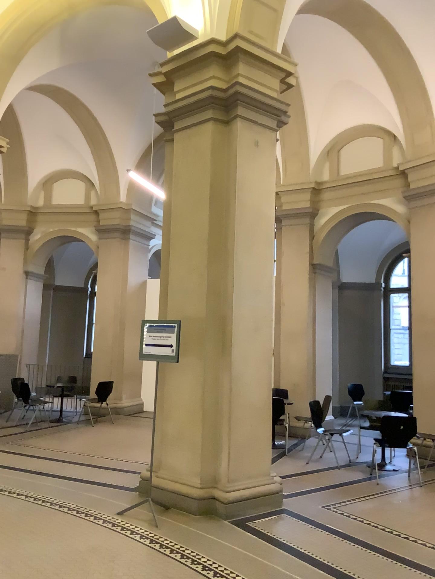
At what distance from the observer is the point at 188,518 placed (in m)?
4.32

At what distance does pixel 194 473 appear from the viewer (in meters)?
4.70

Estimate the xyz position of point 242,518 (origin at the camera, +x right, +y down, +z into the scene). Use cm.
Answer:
(22, 207, 433)

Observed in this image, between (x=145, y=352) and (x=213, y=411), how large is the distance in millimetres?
883

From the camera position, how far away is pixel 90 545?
373 centimetres

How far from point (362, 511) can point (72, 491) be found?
2865 mm

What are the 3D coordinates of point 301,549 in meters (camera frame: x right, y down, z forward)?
(0.65, 2.05, 3.77)

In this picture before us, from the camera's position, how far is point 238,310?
193 inches

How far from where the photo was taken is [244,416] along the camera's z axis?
15.9 ft

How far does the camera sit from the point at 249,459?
190 inches

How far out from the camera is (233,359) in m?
4.82

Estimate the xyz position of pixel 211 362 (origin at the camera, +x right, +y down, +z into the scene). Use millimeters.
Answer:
(-77, 740, 4820)

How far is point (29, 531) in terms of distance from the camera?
3934mm

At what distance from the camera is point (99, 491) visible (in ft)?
16.1
